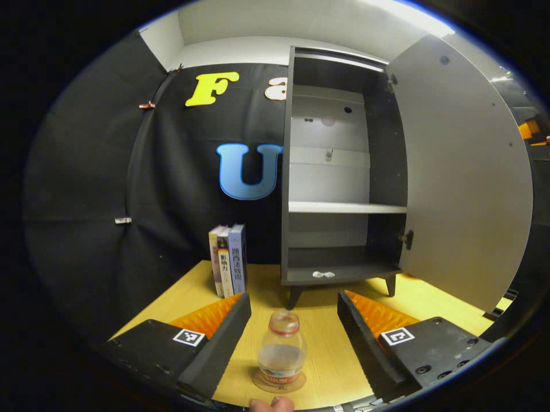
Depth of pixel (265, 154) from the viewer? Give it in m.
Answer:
Approx. 0.85 m.
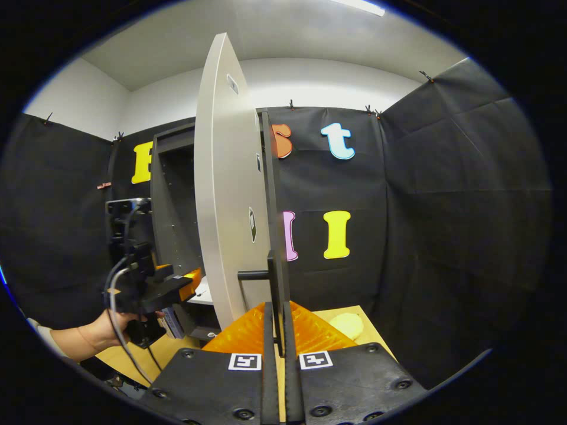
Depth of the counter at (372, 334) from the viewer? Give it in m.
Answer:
Approx. 0.55 m.
